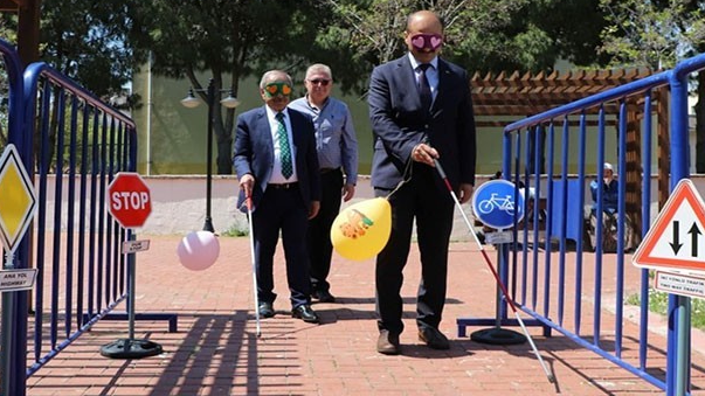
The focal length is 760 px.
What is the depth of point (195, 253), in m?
4.902
